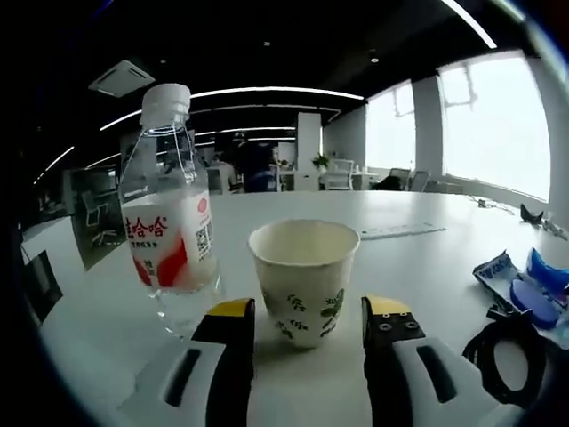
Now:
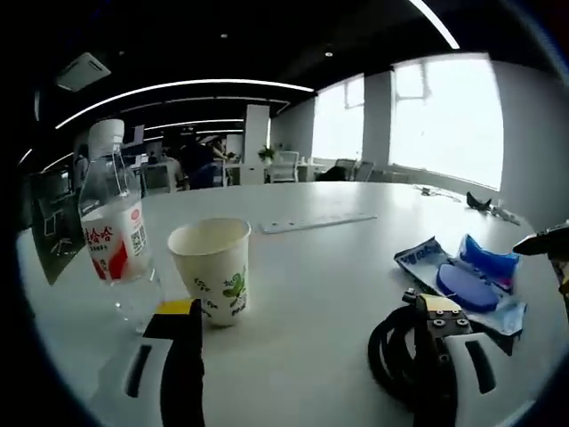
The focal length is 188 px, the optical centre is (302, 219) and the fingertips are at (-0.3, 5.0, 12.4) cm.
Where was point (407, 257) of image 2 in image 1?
[485, 271]
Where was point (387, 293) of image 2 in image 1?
[465, 309]
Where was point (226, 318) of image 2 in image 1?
[311, 341]
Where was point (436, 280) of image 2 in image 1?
[510, 296]
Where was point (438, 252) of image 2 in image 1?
[509, 266]
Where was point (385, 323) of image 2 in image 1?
[477, 341]
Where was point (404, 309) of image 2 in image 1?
[494, 325]
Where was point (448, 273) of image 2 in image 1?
[521, 289]
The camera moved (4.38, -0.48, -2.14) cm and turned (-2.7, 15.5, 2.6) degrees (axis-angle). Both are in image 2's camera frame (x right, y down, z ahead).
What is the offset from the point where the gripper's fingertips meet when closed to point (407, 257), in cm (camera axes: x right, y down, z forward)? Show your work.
Match in image 1: (485, 271)
Lens distortion: too large to triangulate
Depth by eye ≈ 23.8 cm
Right of the camera ≈ 15.3 cm
Down from the camera ≈ 5.5 cm
Offset = (right, down, depth) - fingertips = (15.3, 5.5, 23.8) - (-0.3, 5.0, 12.4) = (15.6, 0.5, 11.4) cm
Is that point where the fingertips would close? no
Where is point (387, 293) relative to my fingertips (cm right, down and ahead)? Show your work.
Match in image 1: (465, 309)
Lens distortion: too large to triangulate
Depth by eye ≈ 18.9 cm
Right of the camera ≈ 9.8 cm
Down from the camera ≈ 8.4 cm
Offset = (right, down, depth) - fingertips = (9.8, 8.4, 18.9) - (-0.3, 5.0, 12.4) = (10.1, 3.4, 6.5) cm
Is that point where the fingertips would close? no
